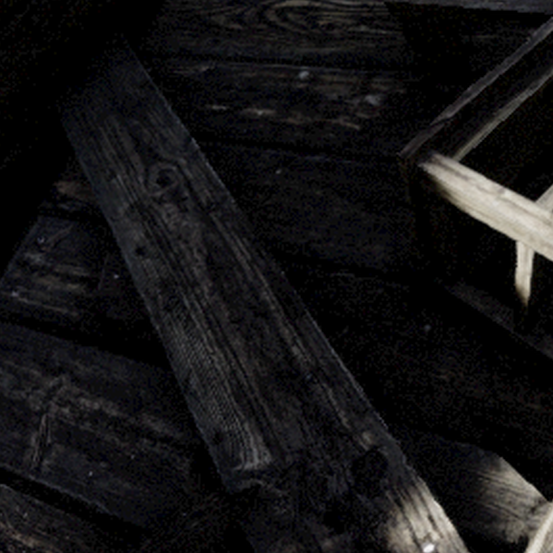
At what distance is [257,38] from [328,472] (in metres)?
1.67

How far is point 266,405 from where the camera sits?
63.7 inches

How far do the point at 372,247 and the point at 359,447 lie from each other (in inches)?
24.8

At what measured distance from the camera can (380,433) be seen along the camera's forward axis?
4.94 ft

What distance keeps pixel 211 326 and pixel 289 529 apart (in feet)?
1.74

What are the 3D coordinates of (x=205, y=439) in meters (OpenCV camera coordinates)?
(-0.17, 0.36, 1.62)

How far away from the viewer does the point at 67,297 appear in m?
2.12

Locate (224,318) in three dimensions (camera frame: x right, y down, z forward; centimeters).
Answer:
(-14, 10, 178)

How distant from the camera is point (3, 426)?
1.92m

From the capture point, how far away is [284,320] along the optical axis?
1.72m

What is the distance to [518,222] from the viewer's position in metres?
1.21

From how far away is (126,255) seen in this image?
1.99 metres

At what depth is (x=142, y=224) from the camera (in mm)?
2038

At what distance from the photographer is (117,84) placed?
245 cm

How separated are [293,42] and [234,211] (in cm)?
86

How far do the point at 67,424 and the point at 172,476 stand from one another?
0.36m

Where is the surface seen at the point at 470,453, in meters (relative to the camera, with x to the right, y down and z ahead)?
(0.41, 0.37, 1.52)
